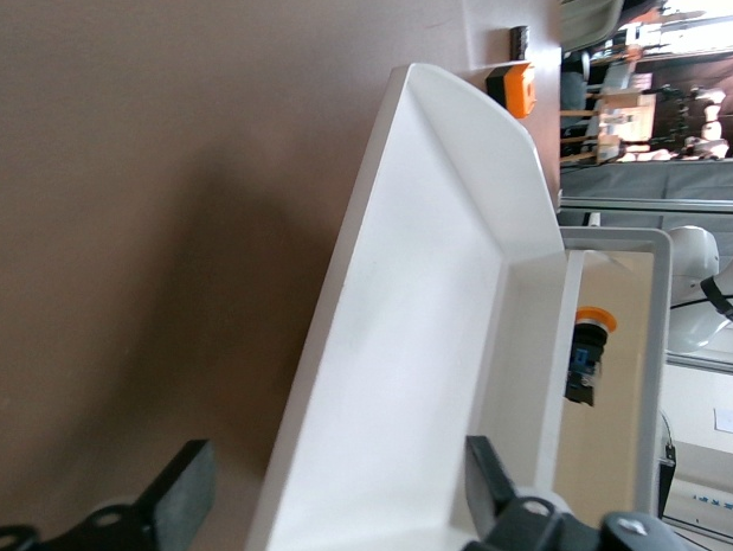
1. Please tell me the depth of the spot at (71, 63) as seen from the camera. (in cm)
24.4
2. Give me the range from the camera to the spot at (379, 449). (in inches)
10.9
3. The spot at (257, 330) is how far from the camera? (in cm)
38.2
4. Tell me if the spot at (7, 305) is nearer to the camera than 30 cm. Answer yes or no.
Yes.
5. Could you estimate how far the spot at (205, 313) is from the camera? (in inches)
13.2
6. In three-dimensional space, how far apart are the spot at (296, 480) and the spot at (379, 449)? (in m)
0.093
